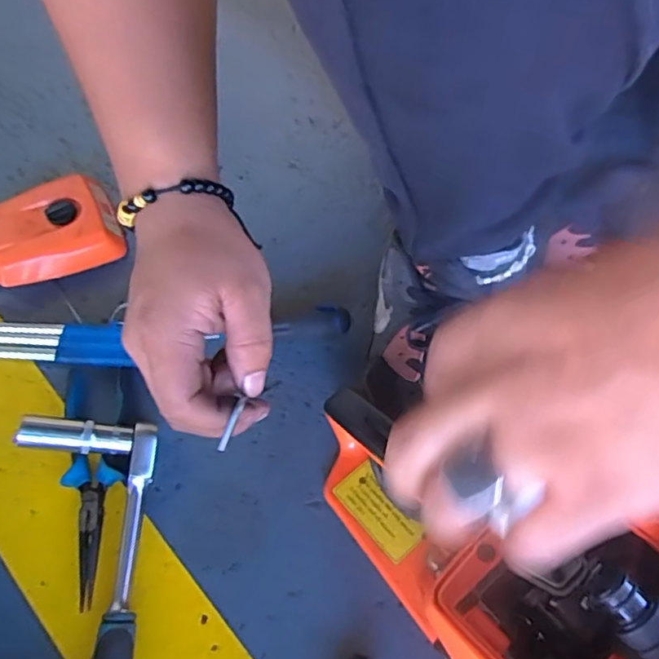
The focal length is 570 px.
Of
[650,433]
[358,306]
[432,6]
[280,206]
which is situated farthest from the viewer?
[280,206]

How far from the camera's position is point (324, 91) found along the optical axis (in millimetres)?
645

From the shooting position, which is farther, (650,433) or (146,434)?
(146,434)

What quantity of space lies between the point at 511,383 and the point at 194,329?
0.176 metres

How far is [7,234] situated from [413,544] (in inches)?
17.79

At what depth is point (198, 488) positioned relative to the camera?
18.32 inches

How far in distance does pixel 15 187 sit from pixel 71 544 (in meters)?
0.361

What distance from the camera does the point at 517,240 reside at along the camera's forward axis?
0.341 m

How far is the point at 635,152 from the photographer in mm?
382

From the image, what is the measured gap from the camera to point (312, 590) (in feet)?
1.375

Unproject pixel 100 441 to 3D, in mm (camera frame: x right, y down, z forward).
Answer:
(-174, 87, 448)

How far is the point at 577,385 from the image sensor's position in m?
0.155

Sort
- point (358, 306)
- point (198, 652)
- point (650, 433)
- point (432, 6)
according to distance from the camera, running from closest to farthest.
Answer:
point (650, 433), point (432, 6), point (198, 652), point (358, 306)

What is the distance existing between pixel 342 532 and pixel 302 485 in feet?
0.163

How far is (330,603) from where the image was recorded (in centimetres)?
41.3

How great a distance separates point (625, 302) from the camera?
0.151 m

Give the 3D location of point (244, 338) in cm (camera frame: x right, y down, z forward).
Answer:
(-4.3, 0.5, 30.2)

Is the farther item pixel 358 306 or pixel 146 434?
pixel 358 306

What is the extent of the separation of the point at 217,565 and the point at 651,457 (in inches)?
14.52

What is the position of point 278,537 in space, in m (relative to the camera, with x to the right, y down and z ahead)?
(-0.039, 0.162, 0.438)

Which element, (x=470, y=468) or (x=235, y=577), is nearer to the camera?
(x=470, y=468)

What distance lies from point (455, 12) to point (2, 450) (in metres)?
0.492

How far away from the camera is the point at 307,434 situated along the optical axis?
0.477 metres
